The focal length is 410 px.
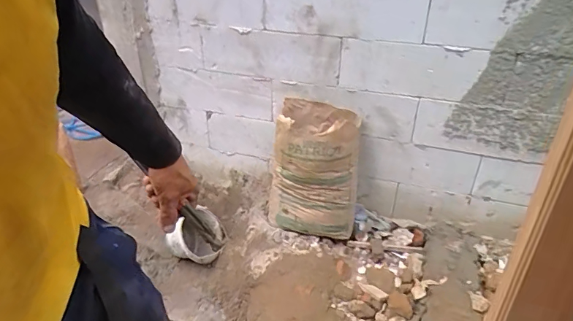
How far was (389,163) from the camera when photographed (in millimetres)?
1722

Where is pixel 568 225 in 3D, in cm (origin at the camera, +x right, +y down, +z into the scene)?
(38.1, 8.7, 55.4)

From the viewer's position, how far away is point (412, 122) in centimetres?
161.1

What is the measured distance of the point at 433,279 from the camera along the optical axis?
5.186ft

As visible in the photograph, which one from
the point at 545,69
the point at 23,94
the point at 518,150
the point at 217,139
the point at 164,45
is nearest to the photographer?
the point at 23,94

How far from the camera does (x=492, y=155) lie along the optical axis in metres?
1.60

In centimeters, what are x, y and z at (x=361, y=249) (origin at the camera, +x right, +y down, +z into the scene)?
(32.6, 38.9, 178.7)

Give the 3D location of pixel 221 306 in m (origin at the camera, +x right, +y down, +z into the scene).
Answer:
(-0.262, 0.584, 1.646)

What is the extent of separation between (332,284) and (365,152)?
556 mm

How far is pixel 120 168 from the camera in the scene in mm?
2257

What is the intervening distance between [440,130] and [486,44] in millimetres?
352

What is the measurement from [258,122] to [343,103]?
1.298 ft

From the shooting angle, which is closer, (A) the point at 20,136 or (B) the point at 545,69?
(A) the point at 20,136

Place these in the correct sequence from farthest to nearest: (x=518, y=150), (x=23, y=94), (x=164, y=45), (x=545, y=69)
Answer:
(x=164, y=45)
(x=518, y=150)
(x=545, y=69)
(x=23, y=94)

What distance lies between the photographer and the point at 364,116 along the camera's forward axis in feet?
5.38

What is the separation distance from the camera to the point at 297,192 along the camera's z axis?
5.510 feet

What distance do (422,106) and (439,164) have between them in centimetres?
26.7

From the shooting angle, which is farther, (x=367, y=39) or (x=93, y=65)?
(x=367, y=39)

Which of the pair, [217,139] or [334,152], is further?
[217,139]

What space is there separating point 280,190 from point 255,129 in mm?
304

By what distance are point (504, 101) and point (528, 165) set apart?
28.1cm

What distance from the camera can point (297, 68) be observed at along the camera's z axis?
63.59 inches

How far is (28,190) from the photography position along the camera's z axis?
26.0 cm
